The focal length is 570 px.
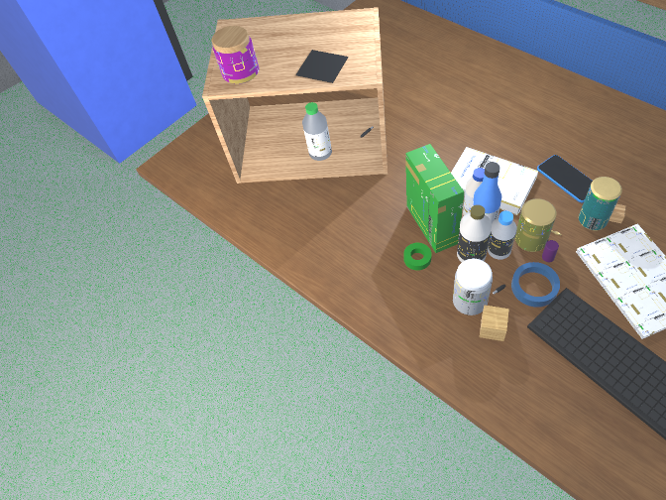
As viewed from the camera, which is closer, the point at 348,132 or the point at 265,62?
the point at 265,62

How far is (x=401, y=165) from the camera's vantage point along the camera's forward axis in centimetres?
148.8

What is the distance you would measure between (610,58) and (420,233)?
727 mm

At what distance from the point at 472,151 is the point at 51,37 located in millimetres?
1570

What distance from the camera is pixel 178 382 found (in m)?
1.98

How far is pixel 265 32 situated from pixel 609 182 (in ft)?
2.84

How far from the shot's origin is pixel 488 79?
162.9 cm

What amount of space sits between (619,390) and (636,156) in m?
0.64

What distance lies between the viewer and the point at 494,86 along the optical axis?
1611 millimetres

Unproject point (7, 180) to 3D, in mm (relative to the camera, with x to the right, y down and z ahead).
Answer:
(-1431, -308, 2618)

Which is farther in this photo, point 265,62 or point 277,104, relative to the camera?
point 277,104

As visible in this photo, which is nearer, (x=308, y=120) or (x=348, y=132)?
(x=308, y=120)

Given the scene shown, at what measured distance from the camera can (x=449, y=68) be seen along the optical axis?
1674mm

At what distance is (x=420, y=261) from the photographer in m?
1.30

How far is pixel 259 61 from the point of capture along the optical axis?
1.32m

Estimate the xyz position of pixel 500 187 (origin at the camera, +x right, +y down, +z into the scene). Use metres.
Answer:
(0.409, -0.151, 1.375)

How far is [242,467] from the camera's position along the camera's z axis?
1.79 m
